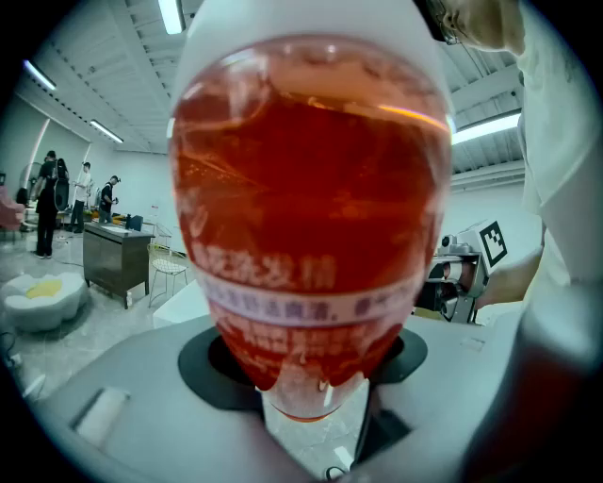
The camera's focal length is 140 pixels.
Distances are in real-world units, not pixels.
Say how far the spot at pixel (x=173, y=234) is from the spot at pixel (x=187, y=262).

74.5 centimeters

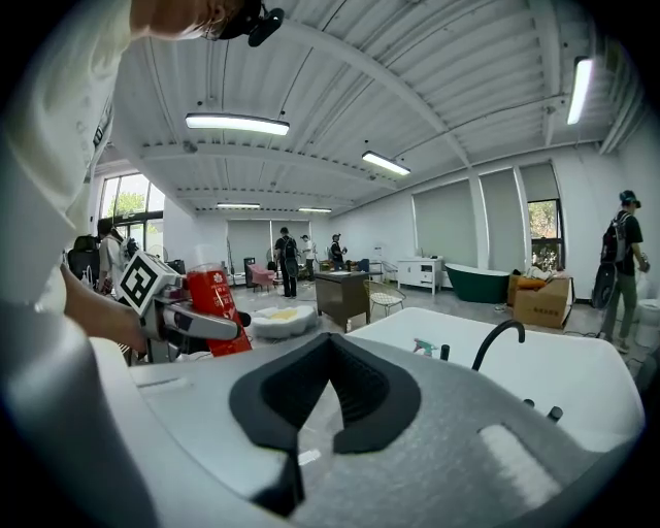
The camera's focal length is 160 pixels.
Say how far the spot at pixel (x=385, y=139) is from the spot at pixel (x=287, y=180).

224.9 centimeters

